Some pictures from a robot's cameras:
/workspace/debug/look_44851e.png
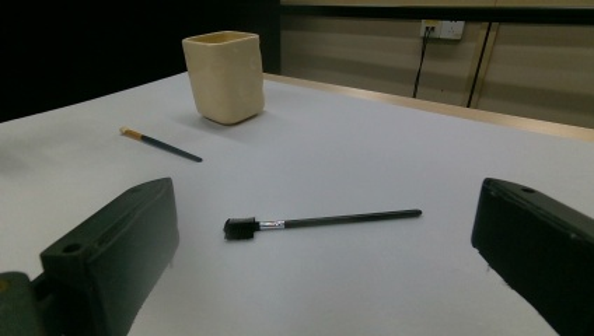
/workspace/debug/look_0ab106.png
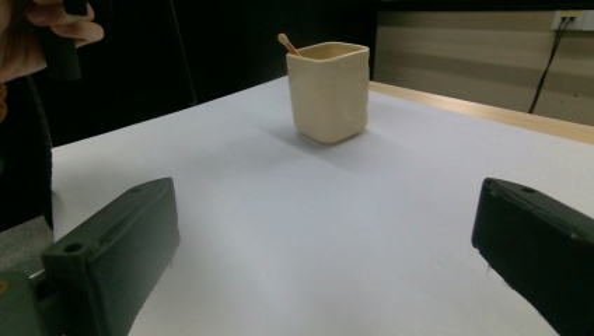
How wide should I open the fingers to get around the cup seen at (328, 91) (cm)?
~9.8 cm
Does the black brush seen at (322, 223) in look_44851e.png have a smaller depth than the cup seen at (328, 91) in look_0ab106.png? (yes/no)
yes
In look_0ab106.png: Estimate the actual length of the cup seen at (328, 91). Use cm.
~14.0 cm
